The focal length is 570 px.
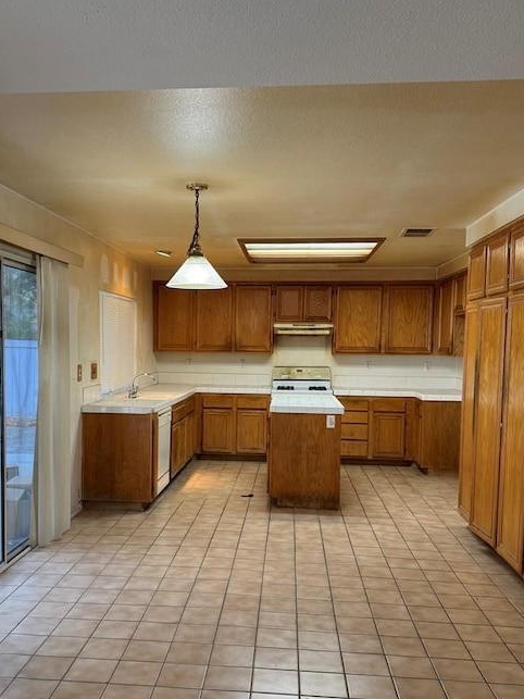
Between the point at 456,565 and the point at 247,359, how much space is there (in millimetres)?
4284

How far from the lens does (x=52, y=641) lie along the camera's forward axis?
8.62 ft

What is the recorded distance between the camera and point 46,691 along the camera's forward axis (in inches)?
88.0

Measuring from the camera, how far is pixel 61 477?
13.5 feet

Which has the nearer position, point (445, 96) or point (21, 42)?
point (21, 42)

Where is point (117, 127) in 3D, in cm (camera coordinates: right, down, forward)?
(-66, -100, 263)

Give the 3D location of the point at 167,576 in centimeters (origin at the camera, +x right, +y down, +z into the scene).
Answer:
(-59, 142, 345)

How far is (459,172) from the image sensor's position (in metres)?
3.28

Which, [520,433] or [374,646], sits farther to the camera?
[520,433]

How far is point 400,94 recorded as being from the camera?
7.50 ft

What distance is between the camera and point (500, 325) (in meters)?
3.84

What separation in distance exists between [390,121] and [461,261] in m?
3.96

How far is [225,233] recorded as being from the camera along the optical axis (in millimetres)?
5016

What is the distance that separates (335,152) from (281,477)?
2996 millimetres

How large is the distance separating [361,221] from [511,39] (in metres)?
2.87

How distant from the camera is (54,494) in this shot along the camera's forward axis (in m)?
4.02

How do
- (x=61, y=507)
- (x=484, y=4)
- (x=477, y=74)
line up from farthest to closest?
1. (x=61, y=507)
2. (x=477, y=74)
3. (x=484, y=4)

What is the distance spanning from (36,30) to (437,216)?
3.37 metres

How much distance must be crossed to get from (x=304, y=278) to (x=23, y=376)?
167 inches

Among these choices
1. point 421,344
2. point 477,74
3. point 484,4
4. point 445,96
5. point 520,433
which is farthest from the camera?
point 421,344

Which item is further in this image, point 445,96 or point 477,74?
point 445,96

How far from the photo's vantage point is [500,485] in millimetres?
3767

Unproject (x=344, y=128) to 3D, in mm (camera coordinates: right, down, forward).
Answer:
(366, -988, 2649)
